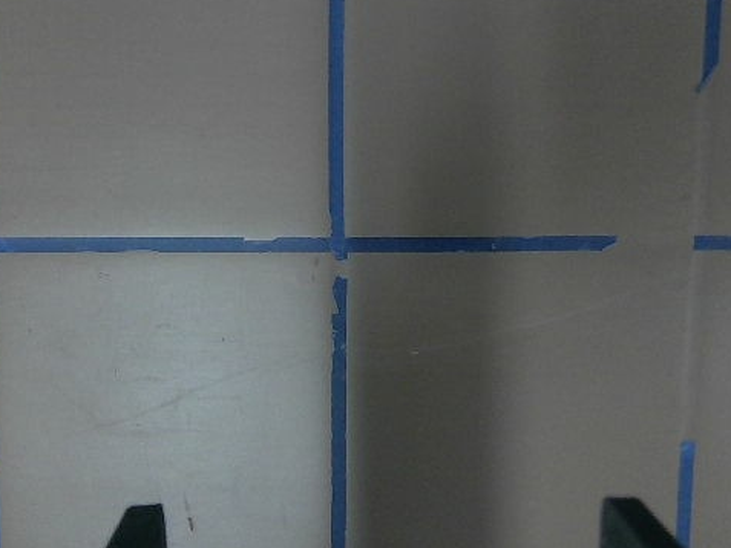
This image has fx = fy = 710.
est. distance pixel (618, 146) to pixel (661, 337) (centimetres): 13
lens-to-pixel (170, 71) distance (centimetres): 45
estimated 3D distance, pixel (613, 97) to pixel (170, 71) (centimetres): 29
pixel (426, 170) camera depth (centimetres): 47
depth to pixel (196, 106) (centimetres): 46
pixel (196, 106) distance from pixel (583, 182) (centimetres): 26
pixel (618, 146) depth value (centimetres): 48
